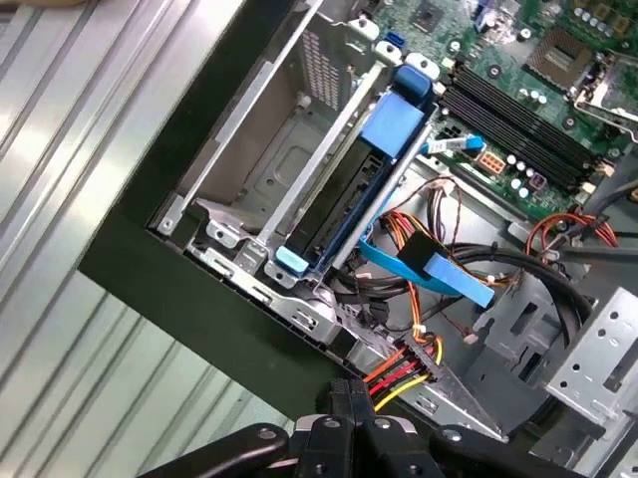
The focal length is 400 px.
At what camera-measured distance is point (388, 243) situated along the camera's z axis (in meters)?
0.346

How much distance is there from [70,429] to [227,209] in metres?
0.293

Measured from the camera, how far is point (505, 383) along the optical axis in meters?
0.276

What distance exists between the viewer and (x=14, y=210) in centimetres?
36.4

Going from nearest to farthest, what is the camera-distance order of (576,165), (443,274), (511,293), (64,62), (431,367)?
(443,274) → (431,367) → (511,293) → (576,165) → (64,62)

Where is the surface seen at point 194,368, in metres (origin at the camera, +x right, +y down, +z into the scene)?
(-0.115, 0.115, 0.363)

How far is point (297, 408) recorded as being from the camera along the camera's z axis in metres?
0.182

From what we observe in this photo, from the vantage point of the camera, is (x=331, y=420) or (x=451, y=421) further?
(x=451, y=421)

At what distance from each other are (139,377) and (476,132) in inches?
14.62

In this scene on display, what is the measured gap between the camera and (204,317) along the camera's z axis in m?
0.182

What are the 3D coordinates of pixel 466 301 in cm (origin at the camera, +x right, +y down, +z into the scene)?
(12.8, 5.0, 34.3)

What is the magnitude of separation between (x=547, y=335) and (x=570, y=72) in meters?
0.219

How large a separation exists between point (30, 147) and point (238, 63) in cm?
29.5

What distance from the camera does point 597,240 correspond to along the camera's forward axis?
289 mm

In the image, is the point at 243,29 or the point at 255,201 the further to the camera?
the point at 255,201

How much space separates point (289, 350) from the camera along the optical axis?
7.12 inches

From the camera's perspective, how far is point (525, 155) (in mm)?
319

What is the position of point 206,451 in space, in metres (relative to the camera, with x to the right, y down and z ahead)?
(-0.027, 0.051, 0.096)

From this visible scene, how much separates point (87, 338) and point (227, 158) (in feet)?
0.783

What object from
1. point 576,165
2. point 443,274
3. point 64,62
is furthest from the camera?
point 64,62

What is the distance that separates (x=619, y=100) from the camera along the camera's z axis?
31.9 cm

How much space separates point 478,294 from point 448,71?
0.229 metres

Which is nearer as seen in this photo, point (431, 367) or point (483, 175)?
point (431, 367)
